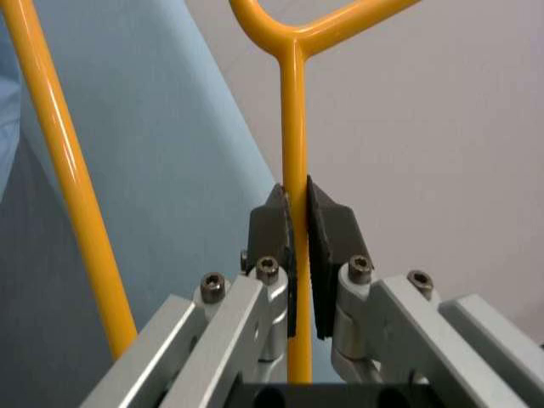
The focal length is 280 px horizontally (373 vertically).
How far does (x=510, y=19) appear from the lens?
20.87 inches

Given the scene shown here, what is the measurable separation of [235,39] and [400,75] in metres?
0.373

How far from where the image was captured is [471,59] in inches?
21.51

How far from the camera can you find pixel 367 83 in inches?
23.11

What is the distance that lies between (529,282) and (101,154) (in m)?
0.918

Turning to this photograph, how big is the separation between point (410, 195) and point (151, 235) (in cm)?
55.5

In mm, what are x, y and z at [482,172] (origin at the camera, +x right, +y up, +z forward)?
(439, 52, 562)

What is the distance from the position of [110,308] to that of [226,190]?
444 millimetres

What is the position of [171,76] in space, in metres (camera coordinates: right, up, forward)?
(-0.200, 0.196, 0.558)

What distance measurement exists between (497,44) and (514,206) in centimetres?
24.7

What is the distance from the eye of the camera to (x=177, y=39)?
56.2 cm

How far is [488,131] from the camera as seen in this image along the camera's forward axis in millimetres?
554

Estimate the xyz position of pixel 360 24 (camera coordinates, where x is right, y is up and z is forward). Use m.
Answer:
(0.044, 0.066, 0.132)

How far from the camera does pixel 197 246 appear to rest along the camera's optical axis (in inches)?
22.17

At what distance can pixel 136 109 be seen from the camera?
56.2 centimetres

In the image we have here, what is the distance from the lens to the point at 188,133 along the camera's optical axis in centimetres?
55.7

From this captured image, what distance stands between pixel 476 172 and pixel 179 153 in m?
0.611

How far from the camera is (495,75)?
542 mm
